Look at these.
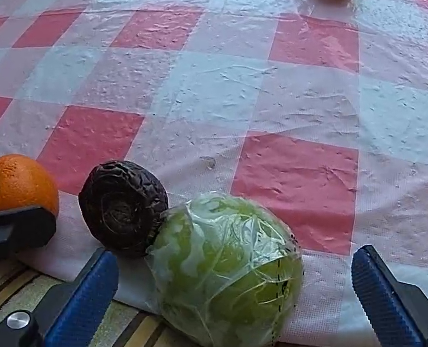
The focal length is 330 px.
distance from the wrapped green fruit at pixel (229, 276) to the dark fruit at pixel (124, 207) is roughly 0.051m
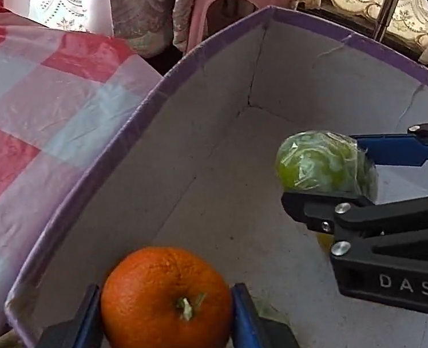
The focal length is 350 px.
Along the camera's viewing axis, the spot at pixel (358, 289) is 0.111m out.
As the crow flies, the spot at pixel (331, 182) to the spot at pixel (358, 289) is 0.071m.
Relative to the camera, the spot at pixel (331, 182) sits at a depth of 0.173m.
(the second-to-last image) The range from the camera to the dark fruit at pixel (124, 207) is 0.127m.
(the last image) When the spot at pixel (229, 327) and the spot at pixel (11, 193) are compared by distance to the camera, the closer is the spot at pixel (229, 327).
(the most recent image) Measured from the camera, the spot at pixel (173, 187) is 0.264m away.
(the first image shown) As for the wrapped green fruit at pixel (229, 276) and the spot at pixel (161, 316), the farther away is the spot at pixel (161, 316).
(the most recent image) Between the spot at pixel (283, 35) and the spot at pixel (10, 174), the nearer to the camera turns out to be the spot at pixel (10, 174).
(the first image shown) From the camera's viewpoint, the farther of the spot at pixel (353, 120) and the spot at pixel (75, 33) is the spot at pixel (75, 33).
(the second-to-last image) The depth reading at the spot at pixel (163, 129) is 0.175m.
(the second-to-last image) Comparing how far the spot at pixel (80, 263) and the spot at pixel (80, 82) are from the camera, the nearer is the spot at pixel (80, 263).
